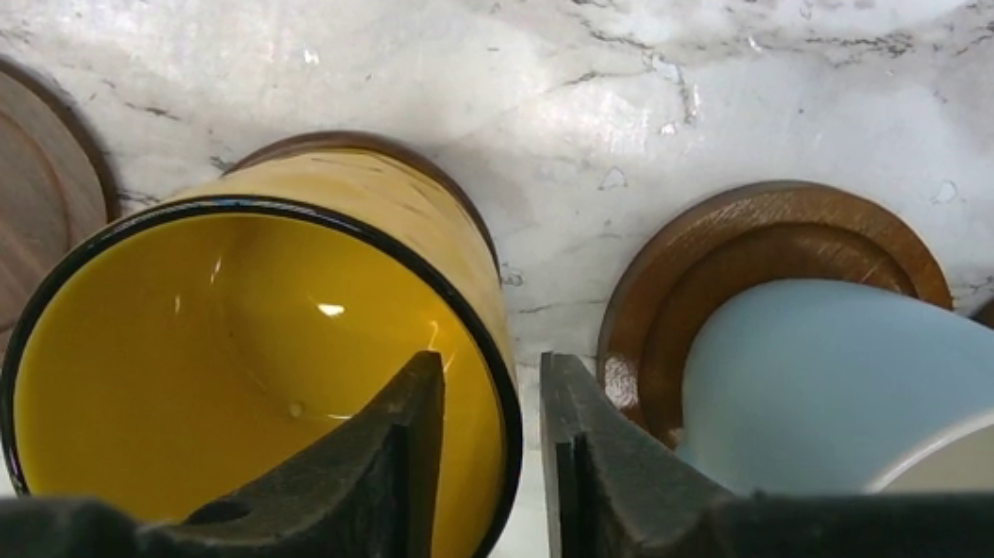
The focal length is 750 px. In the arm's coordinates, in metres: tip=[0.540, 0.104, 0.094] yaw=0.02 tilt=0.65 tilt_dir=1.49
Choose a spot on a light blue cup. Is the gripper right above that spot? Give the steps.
Light blue cup: pixel (821, 387)
Spot straight below the gripper: (492, 364)
Error right in the image ≈ 0.063 m
Error up in the image ≈ -0.003 m
Image right, in the arm's axes = (cos(yaw), sin(yaw)) = (cos(0.02), sin(0.02)) = (1.000, 0.020)
Image up, in the arm's axes = (-sin(yaw), cos(yaw)) = (-0.020, 1.000)
Move = error right × image right + error up × image up = 0.063 × (1.000, 0.020) + (-0.003) × (-0.020, 1.000) = (0.063, -0.002) m
Target = tip + move = (0.540, 0.104) + (0.063, -0.002) = (0.603, 0.102) m
Length of the move = √(0.063² + (-0.002)²) = 0.063 m
Lined up (within 0.02 m)? 0.063 ≥ 0.02, so no
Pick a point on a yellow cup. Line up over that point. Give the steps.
Yellow cup: pixel (210, 334)
Spot straight below the gripper: (492, 364)
Error right in the image ≈ -0.070 m
Error up in the image ≈ -0.007 m (as if seen from straight overhead; perspective puts the point's pixel above the landing spot)
Image right, in the arm's axes = (cos(yaw), sin(yaw)) = (cos(0.02), sin(0.02)) = (1.000, 0.020)
Image up, in the arm's axes = (-sin(yaw), cos(yaw)) = (-0.020, 1.000)
Move = error right × image right + error up × image up = -0.070 × (1.000, 0.020) + (-0.007) × (-0.020, 1.000) = (-0.070, -0.008) m
Target = tip + move = (0.540, 0.104) + (-0.070, -0.008) = (0.470, 0.096) m
Length of the move = √((-0.070)² + (-0.008)²) = 0.070 m
Lined up before moving (within 0.02 m)? 0.070 ≥ 0.02, so no
